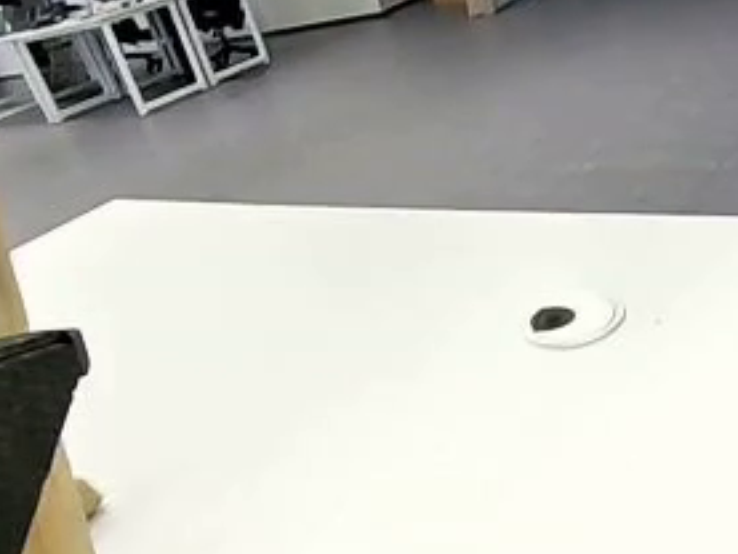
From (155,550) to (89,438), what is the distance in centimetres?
14.0

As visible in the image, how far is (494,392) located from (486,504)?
0.082 meters

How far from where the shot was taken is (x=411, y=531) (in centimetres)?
34.0

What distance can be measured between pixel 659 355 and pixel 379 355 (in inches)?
6.49

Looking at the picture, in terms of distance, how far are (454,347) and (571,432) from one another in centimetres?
11.4

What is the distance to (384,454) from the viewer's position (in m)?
0.394

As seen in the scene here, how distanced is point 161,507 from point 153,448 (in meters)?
0.060

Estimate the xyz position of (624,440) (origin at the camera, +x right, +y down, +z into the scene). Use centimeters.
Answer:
(11.3, 7.3, 34.7)

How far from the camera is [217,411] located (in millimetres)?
484

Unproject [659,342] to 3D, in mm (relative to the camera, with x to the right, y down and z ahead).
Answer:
(150, 34, 404)

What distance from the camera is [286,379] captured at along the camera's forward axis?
19.32 inches

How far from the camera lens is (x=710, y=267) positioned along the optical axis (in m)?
0.453

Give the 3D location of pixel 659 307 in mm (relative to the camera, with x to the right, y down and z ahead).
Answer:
(161, 17, 435)

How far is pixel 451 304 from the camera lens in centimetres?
51.0

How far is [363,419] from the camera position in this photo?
1.399ft

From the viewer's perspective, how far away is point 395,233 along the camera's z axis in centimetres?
64.9

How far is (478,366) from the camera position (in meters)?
0.439
